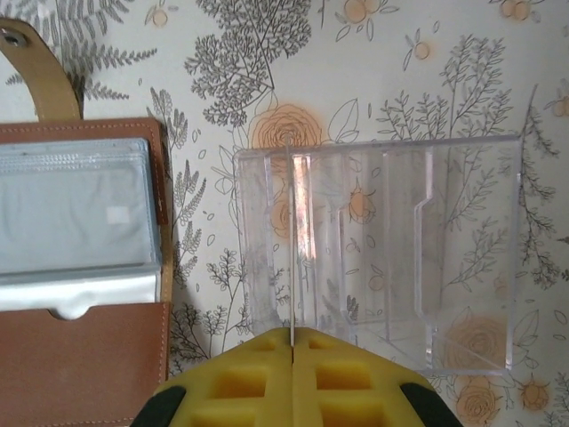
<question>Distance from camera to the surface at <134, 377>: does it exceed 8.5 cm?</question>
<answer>Yes.</answer>
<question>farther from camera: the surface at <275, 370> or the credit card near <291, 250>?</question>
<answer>credit card near <291, 250></answer>
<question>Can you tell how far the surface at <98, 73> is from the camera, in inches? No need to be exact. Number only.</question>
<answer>7</answer>
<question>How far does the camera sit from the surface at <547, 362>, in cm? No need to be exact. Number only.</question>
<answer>22</answer>
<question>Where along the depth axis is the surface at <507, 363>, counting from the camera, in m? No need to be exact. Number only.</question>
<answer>0.22</answer>
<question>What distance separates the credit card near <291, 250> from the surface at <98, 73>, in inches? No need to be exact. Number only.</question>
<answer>5</answer>
